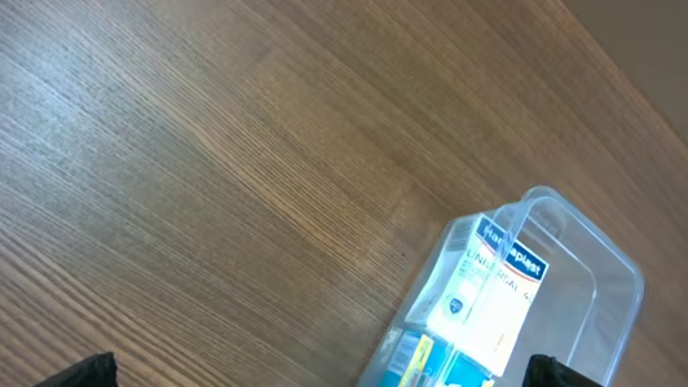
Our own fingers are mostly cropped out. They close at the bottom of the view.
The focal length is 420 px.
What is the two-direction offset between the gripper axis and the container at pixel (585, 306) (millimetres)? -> right by 218 millimetres, down by 139 millimetres
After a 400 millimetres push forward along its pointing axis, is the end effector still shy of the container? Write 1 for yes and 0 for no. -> 0
